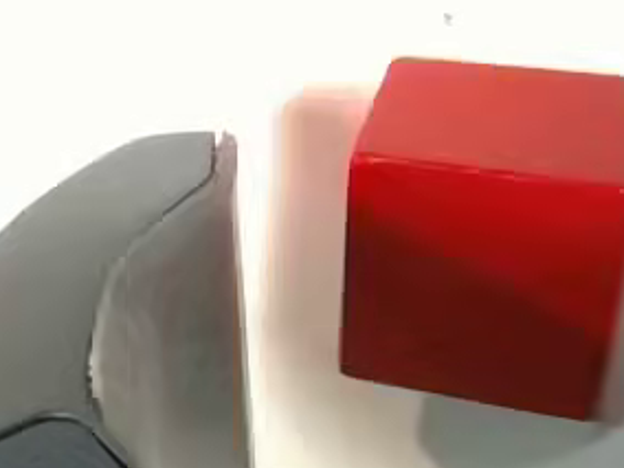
Operator: How distant is the spot at (x=581, y=176) from the spot at (x=86, y=102), in millimetres?
Robot: 102
Operator: What is the direct line distance between the spot at (x=234, y=7) and the red cube at (x=497, y=262), in millimetres?
Robot: 71
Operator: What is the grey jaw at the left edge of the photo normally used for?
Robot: It is normally used for gripping and holding objects.
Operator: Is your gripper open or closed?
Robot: Your gripper is open, with a gap visible beside the left finger.
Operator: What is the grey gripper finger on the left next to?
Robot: The grey finger on the left is next to a red cube.
Operator: When you look at this photo, can you tell me which of the two, the spot at (x=581, y=176) or the spot at (x=78, y=53), is positioned farther away from the camera that took it?
Robot: spot at (x=78, y=53)
